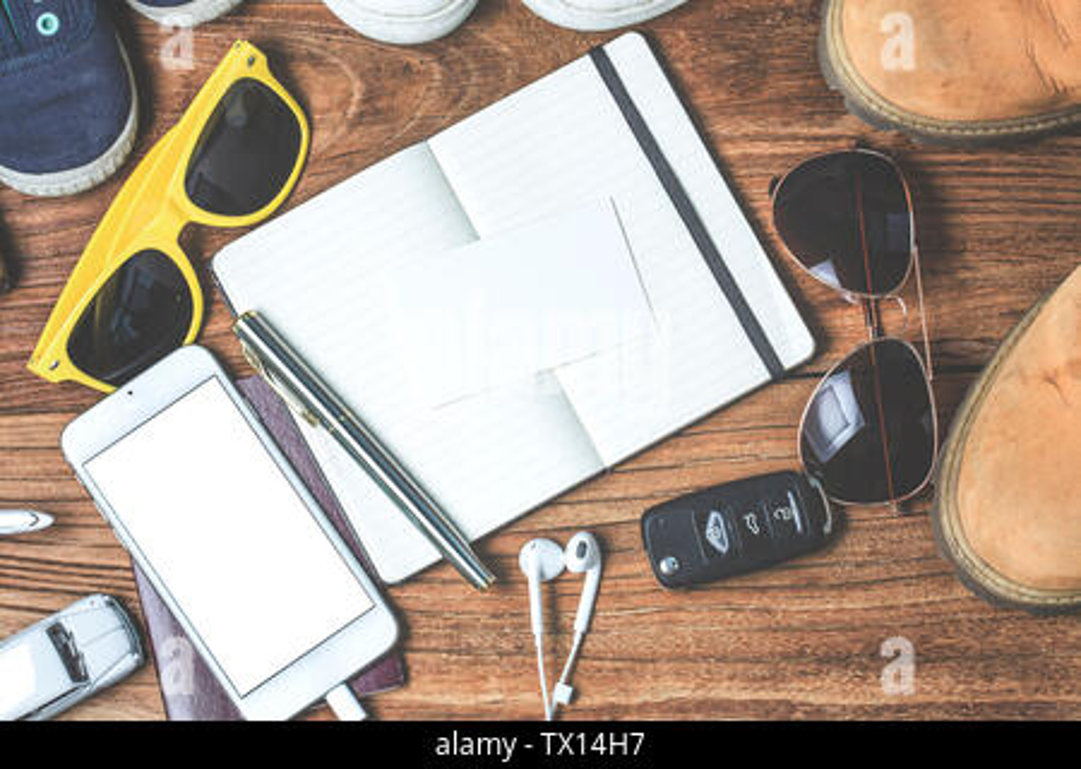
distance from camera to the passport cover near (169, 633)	0.464 m
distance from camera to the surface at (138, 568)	0.463 m
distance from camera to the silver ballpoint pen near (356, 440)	0.453 m
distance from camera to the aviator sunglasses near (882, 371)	0.458 m
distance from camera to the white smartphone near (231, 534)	0.460 m
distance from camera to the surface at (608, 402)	0.463 m
